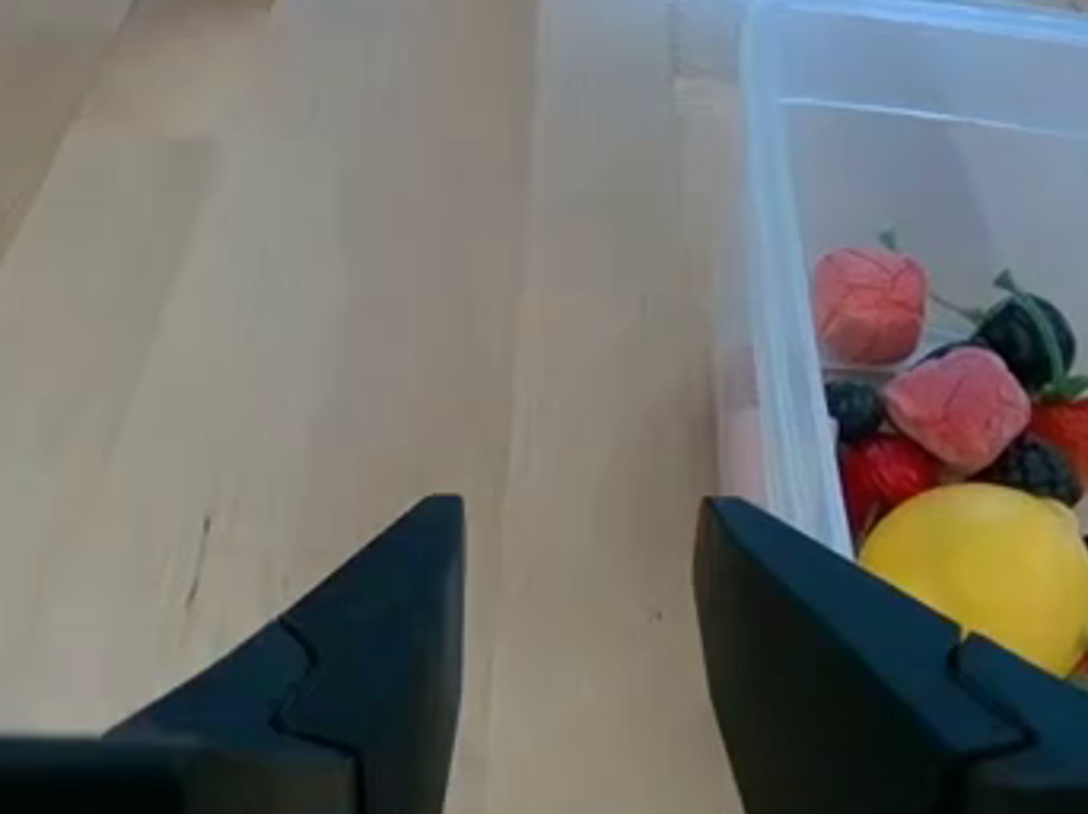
The estimated depth of the produce located at x=955, y=402 from the camera is 247mm.
The real width of the produce located at x=955, y=402 is roughly 27mm.
The yellow lemon has a depth from the camera of 219mm.
